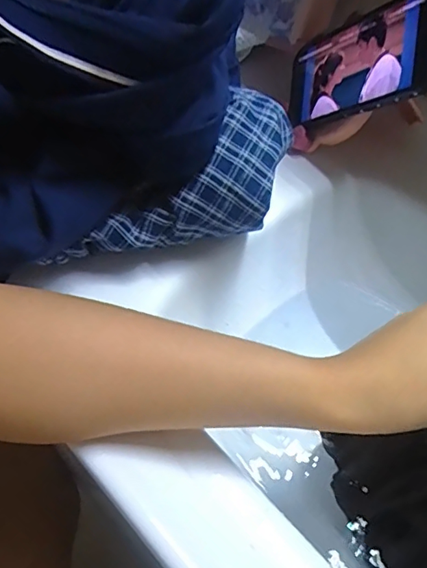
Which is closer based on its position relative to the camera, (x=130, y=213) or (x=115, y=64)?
(x=115, y=64)

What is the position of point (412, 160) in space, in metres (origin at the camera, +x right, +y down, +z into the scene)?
(0.187, -0.115, 0.469)

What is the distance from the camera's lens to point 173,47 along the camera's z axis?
10.38 inches

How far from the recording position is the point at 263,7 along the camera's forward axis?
450 mm

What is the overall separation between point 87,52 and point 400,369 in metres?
0.23

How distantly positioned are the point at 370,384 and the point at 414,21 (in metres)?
0.27

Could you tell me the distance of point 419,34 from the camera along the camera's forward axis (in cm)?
35.5

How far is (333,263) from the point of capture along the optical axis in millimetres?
481

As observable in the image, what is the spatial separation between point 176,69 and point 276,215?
176 mm

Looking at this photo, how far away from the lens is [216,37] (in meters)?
0.28

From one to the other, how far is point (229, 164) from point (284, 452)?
0.24m

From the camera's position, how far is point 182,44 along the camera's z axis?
26.4 centimetres

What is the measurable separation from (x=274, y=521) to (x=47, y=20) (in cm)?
28.4

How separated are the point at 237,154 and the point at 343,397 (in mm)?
172

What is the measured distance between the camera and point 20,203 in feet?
0.99

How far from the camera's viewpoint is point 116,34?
26.0cm

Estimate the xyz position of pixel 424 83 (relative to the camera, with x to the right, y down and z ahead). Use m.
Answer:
(0.147, -0.139, 0.352)

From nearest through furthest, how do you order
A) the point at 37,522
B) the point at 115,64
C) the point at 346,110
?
the point at 115,64 → the point at 346,110 → the point at 37,522

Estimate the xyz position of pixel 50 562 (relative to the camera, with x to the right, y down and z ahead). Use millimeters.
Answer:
(-215, 368, 637)

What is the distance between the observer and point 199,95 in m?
0.30

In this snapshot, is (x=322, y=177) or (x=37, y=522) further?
(x=37, y=522)

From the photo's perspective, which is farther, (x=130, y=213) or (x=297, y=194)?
(x=297, y=194)

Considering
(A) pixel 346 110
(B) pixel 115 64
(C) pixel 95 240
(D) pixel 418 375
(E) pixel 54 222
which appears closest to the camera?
(D) pixel 418 375
